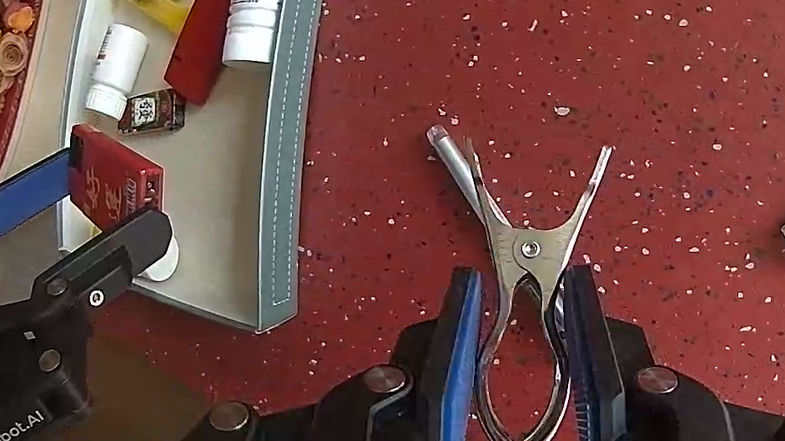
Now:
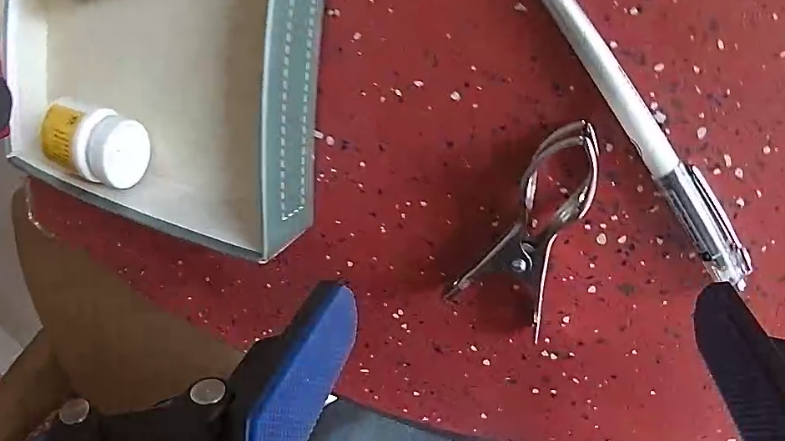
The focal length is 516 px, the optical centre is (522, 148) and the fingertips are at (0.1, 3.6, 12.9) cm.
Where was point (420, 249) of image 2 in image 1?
[372, 333]
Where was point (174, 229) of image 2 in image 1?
[193, 309]
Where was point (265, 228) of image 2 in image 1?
[260, 310]
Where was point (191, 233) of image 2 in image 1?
[206, 312]
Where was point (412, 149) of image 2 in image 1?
[364, 259]
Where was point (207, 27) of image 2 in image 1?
[221, 167]
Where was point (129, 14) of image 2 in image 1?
[164, 153]
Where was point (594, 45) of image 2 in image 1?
[473, 183]
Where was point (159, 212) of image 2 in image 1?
[183, 297]
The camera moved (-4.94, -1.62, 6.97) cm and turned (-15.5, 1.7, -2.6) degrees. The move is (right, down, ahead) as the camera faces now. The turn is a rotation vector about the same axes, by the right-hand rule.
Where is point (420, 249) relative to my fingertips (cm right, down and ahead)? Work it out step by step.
In image 1: (372, 333)
Lens distortion: too large to triangulate
Depth ≈ 19.4 cm
Right of the camera = (x - centre x) * depth / focal length = (420 - 522) * 19.4 / 516 = -3.8 cm
Down from the camera = (y - centre y) * depth / focal length = (249 - 148) * 19.4 / 516 = 3.8 cm
Offset = (right, down, depth) - fingertips = (-3.8, 3.8, 19.4) - (0.1, 3.6, 12.9) = (-3.9, 0.2, 6.5) cm
If I closed now, would that point be between the fingertips? no
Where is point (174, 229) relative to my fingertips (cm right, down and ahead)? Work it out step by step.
In image 1: (193, 309)
Lens distortion: too large to triangulate
Depth ≈ 17.1 cm
Right of the camera ≈ -14.0 cm
Down from the camera ≈ 3.3 cm
Offset = (right, down, depth) - fingertips = (-14.0, 3.3, 17.1) - (0.1, 3.6, 12.9) = (-14.1, -0.3, 4.2) cm
If I closed now, would that point be between the fingertips? no
